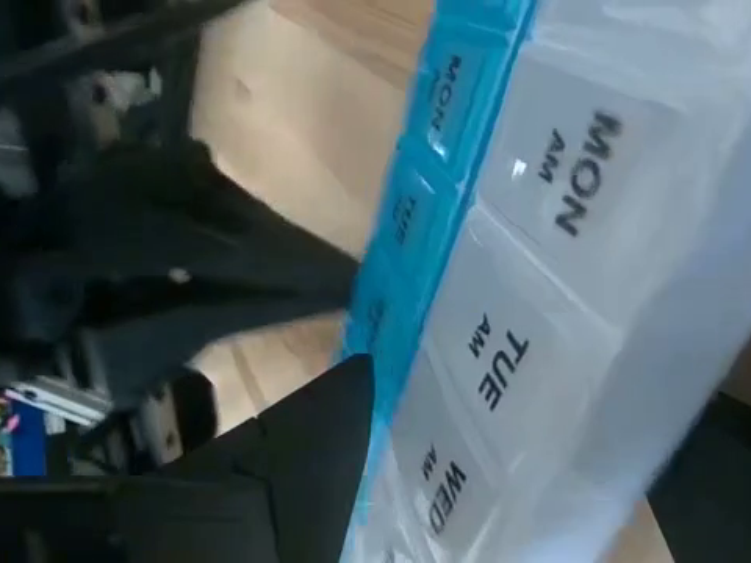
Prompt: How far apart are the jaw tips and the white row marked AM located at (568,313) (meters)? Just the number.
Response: 0.039

